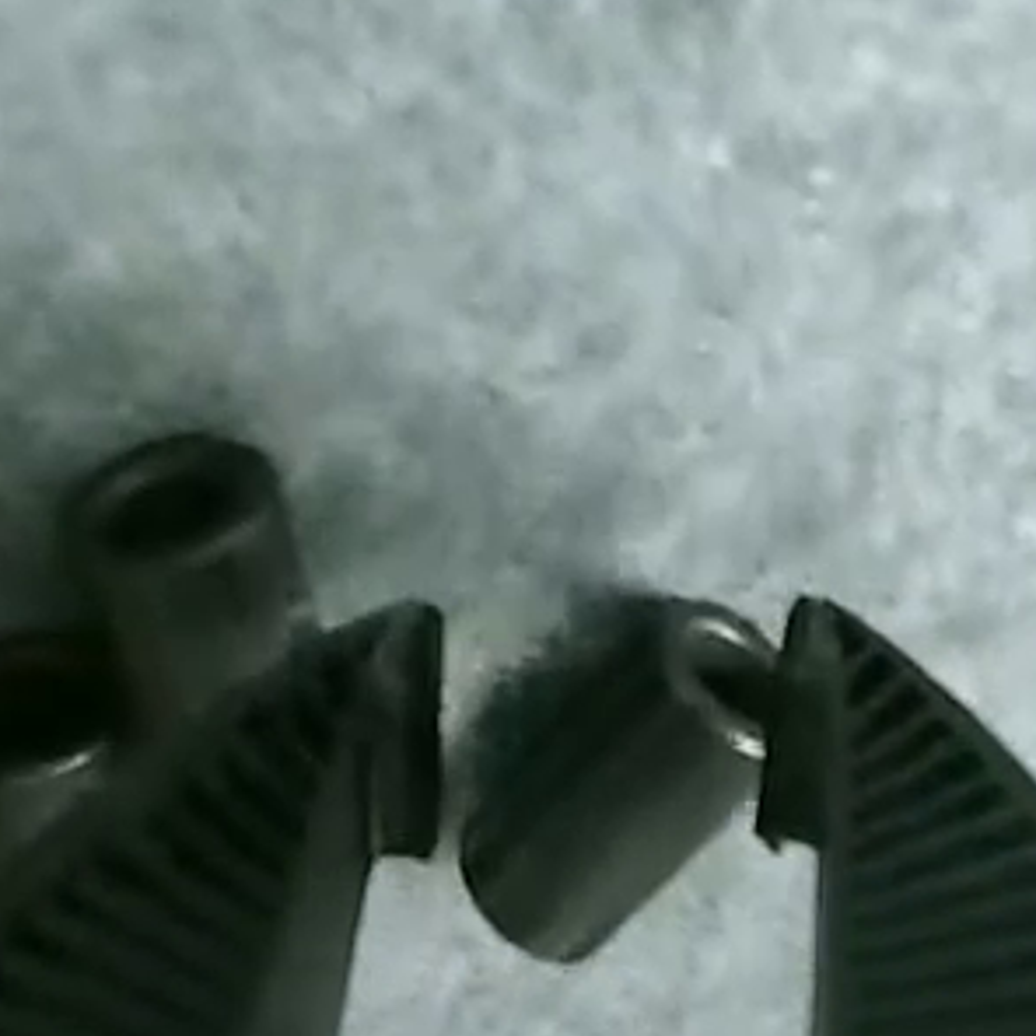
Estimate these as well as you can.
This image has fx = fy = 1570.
<question>Which is closest to the camera between the bench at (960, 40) and the sleeve?</question>
<answer>The bench.</answer>
<question>Is the sleeve's width under 0.04m?</question>
<answer>Yes.</answer>
